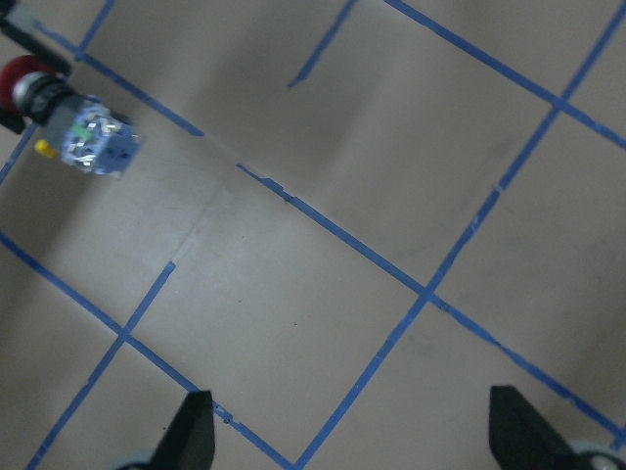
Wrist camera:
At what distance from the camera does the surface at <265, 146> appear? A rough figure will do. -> 20 in
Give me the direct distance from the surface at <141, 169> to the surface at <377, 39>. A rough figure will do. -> 12 in
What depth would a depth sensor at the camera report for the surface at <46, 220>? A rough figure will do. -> 21 in
